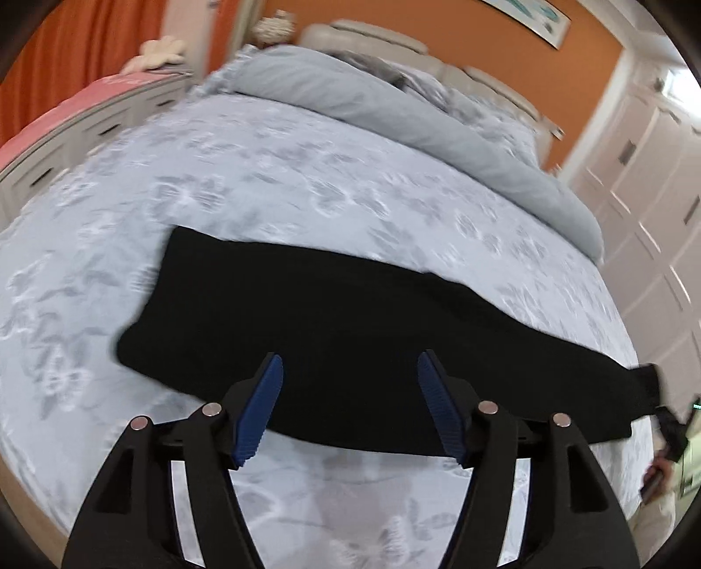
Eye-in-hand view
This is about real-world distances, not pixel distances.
(1) I'd like to know the distance between pixel x=314, y=242 and pixel x=211, y=188. Round it. Tell me briefly.
Solution: Looks like 20 cm.
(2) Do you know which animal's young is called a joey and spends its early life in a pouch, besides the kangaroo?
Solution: The koala is one, as its young is also called a joey and grows in a pouch.
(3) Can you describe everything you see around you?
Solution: A black piece of cloth is spread across a bed with a pale grey floral sheet, and a gripper's two jaws with blue pads are in front of it. At the far end are a rolled grey cover and a cream headboard against an orange wall. There are orange curtains and a drawer unit with a pink top on the left, and white panelled cupboards on the right, where a hand holds another dark device.
(4) Judging from the image, how far is the rolled grey duvet at pixel x=394, y=109 from pixel x=254, y=195? Round it. Tell me briefly.
Solution: Best guess: 65 cm.
(5) If I'm looking through this camera, how far away is pixel x=554, y=268? Round it. Tell me briefly.
Solution: The camera is 60 cm from pixel x=554, y=268.
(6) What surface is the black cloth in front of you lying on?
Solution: A bed with a floral sheet.
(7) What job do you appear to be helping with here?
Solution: It looks like a piece of black clothing or cloth is being spread out or folded.
(8) Identify the one closer to the camera: the rolled grey duvet at pixel x=394, y=109 or pixel x=497, y=293. Tell me briefly.
Solution: That's pixel x=497, y=293.
